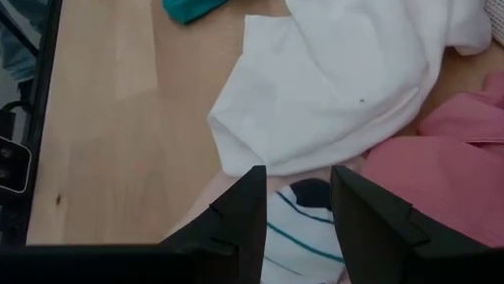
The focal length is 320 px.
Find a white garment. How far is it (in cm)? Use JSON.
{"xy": [332, 78], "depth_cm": 23.5}
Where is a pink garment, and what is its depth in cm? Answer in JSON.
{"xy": [458, 170], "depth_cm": 18.9}
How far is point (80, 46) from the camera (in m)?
0.36
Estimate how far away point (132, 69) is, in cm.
32.8
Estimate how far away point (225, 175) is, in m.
0.25
